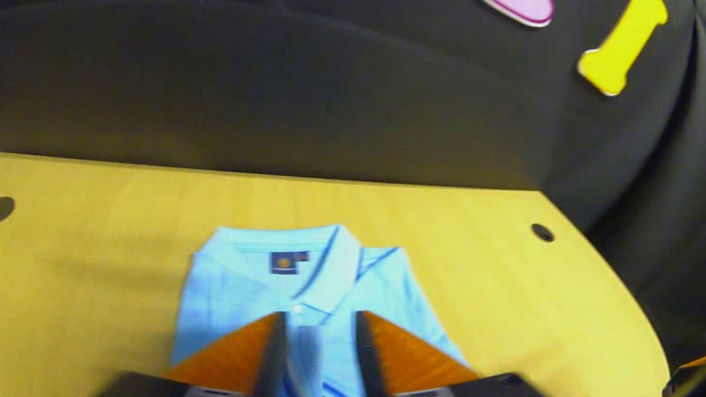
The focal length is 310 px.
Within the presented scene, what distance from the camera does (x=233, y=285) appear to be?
24.4 cm

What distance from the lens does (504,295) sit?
1.042 feet

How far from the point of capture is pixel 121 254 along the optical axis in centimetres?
23.0

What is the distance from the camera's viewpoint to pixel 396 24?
0.239m

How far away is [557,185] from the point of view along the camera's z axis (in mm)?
567

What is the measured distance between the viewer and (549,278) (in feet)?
1.179

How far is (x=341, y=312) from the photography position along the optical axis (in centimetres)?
25.4

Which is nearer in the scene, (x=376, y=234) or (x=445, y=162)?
(x=376, y=234)

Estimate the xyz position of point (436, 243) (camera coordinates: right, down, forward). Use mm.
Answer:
(103, 64, 370)

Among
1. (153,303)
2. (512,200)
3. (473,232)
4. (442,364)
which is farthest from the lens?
(512,200)

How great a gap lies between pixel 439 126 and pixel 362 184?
0.461 feet

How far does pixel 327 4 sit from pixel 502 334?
0.391 meters

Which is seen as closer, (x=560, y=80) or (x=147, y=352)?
(x=147, y=352)

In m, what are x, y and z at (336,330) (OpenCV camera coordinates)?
(-0.012, 0.125, 0.238)

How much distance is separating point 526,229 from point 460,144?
202mm

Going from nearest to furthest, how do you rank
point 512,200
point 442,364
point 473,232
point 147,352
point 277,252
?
point 442,364, point 147,352, point 277,252, point 473,232, point 512,200

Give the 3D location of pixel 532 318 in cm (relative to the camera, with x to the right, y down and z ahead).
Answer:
(21.1, 16.2, 29.2)

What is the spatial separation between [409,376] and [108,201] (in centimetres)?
35.3

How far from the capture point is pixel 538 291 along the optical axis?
332mm

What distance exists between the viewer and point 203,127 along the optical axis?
295 millimetres

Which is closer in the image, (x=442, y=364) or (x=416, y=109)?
(x=442, y=364)

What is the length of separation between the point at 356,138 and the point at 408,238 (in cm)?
14.7

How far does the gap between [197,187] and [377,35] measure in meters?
0.276
